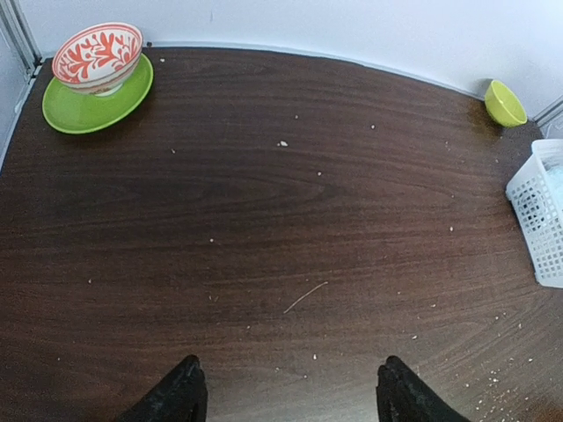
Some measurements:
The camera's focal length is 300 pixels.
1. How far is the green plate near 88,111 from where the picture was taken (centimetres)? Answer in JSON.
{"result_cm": 28.5}
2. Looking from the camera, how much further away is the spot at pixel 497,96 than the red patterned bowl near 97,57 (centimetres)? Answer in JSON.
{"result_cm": 21.4}
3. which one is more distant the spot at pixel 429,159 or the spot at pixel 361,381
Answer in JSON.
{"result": "spot at pixel 429,159"}
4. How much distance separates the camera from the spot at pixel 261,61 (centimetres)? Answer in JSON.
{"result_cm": 38.5}
